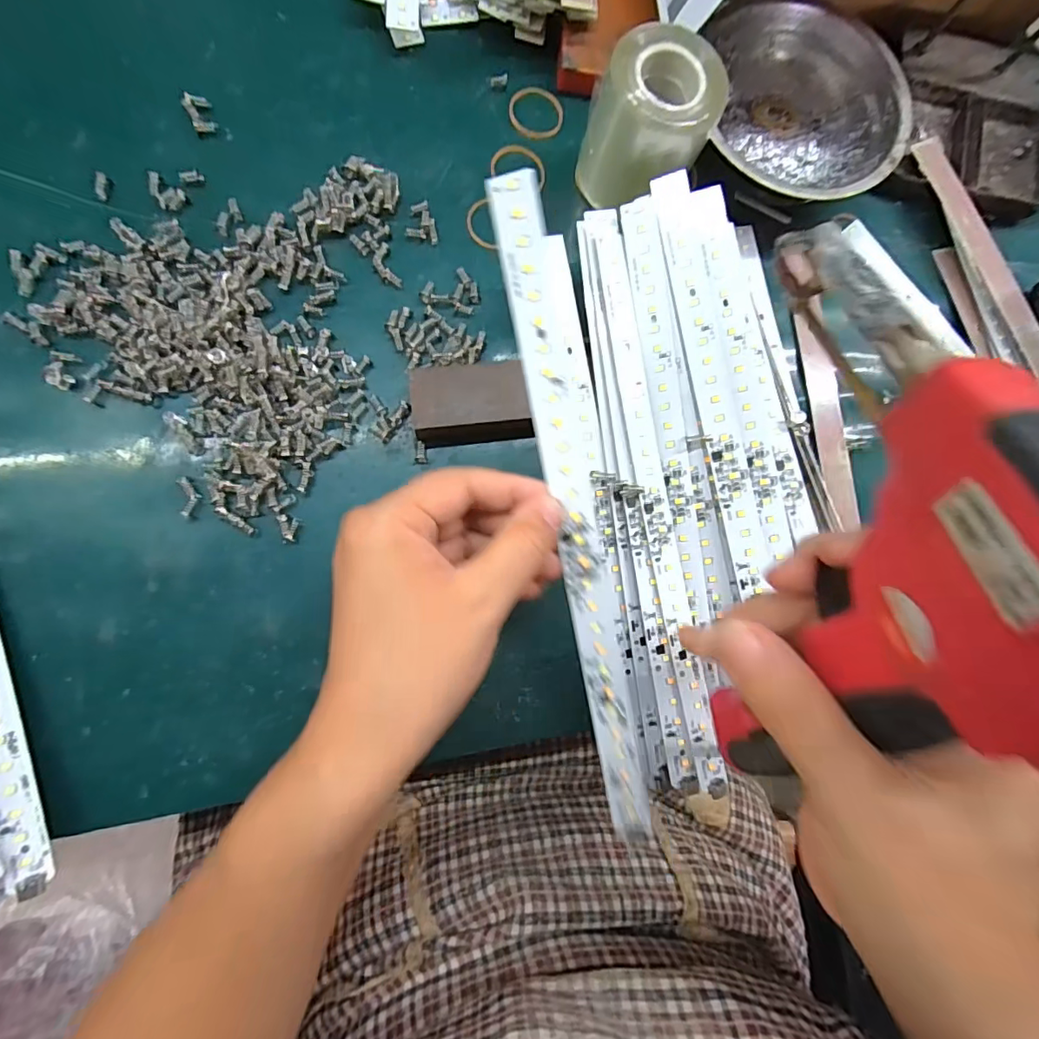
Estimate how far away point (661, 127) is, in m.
0.244
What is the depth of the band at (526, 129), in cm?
30.5
